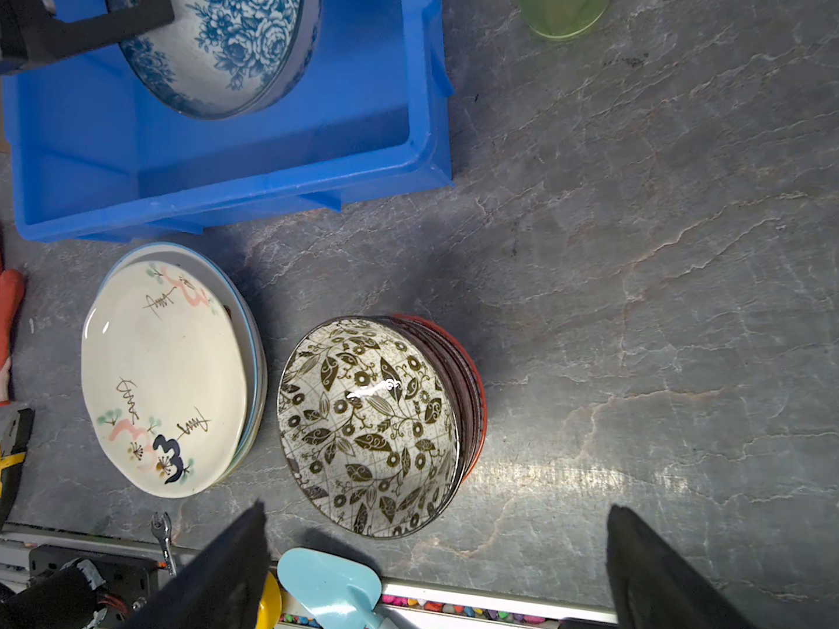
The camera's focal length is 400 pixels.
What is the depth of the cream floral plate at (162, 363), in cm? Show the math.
Physical span ≈ 19.8 cm
Edges: (138, 262), (187, 495)
Apparent span = √((187 − 138)² + (495 − 262)²) = 238 px
Depth = focal length × physical span ÷ apparent span = 400 × 19.8 ÷ 238 = 33.3 cm
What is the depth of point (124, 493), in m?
0.430
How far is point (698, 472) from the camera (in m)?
0.260
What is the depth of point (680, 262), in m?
0.261
